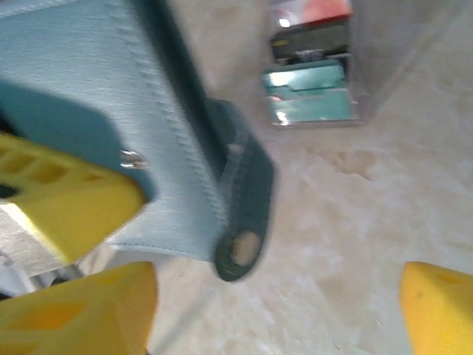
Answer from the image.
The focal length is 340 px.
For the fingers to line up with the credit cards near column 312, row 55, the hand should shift 4 cm right.
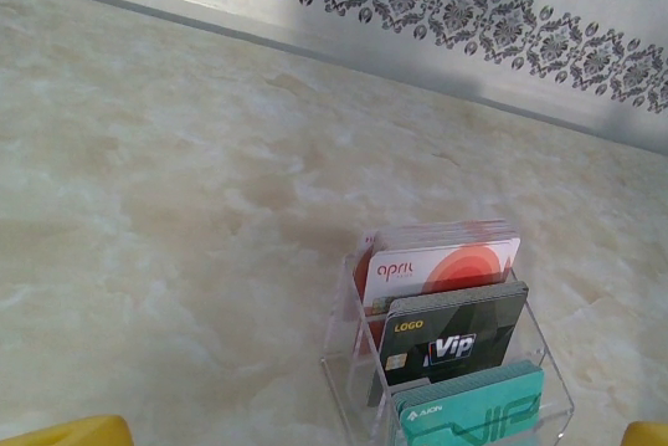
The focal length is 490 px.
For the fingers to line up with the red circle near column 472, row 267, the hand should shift 5 cm right.
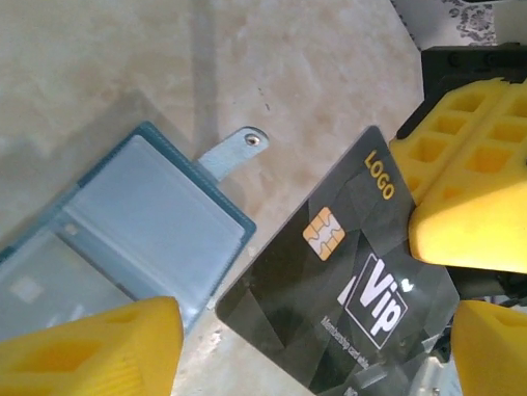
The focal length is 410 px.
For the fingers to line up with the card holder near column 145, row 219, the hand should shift 10 cm left.
